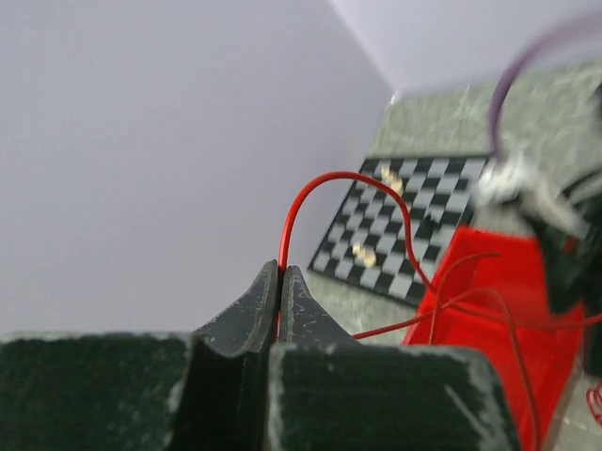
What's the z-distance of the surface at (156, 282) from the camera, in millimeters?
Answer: about 655 mm
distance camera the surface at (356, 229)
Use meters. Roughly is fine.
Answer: about 0.79 m
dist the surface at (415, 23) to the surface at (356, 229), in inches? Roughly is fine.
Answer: about 18 in
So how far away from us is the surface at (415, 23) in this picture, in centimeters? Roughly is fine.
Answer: about 78 cm
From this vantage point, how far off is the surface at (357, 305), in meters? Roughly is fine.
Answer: about 0.71 m
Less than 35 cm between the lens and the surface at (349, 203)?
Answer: no
